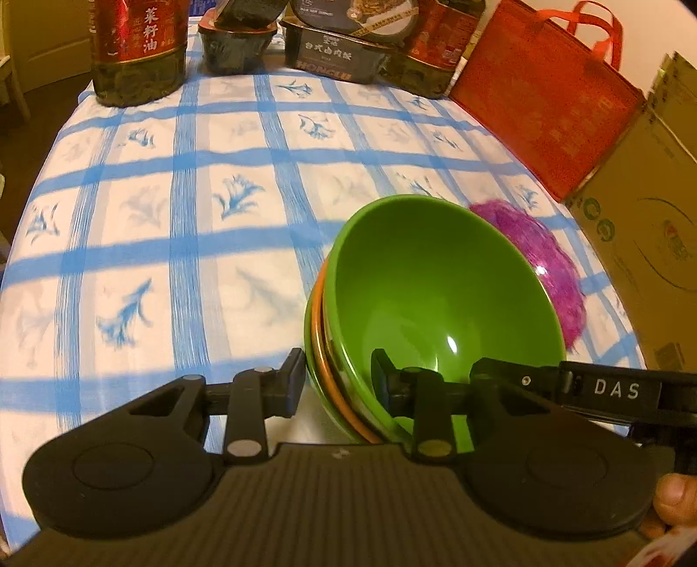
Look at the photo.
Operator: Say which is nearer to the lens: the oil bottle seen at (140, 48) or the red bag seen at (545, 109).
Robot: oil bottle
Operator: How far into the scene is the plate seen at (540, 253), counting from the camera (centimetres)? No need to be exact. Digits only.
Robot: 34
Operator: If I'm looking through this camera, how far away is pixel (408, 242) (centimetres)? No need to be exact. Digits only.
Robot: 19
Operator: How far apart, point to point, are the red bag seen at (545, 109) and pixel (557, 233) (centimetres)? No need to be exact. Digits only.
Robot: 23
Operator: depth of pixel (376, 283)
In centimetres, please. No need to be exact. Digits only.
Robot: 20
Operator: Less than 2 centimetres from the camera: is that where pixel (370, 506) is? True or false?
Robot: false
